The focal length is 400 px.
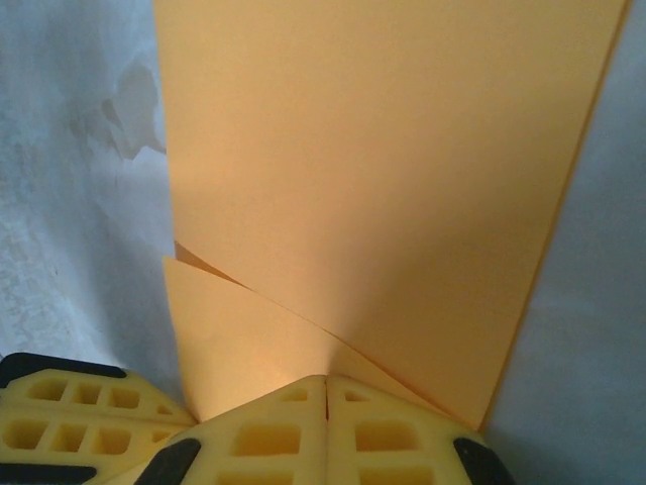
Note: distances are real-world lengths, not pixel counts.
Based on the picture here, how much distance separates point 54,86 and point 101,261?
7.6 cm

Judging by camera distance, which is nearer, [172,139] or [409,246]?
[409,246]

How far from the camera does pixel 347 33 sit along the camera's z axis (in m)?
0.068

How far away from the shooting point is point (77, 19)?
13.5 centimetres

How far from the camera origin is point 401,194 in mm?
69

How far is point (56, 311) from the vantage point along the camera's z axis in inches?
10.27

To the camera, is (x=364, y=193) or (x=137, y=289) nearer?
(x=364, y=193)

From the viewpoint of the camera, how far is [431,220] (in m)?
0.067

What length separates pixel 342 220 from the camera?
0.079m

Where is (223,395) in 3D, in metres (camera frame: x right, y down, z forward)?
(-0.032, 0.048, 0.128)

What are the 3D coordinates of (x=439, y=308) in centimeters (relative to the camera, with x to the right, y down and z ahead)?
(2.0, 1.1, 7.0)

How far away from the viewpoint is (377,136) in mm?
69

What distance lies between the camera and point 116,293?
17.6 centimetres

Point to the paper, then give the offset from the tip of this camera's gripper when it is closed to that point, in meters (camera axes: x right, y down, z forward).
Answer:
(384, 172), offset (0.010, -0.048, -0.023)

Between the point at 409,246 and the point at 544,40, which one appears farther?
the point at 409,246

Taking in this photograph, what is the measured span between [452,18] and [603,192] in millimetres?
32

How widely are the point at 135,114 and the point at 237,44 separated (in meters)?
0.055

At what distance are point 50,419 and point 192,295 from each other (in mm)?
57
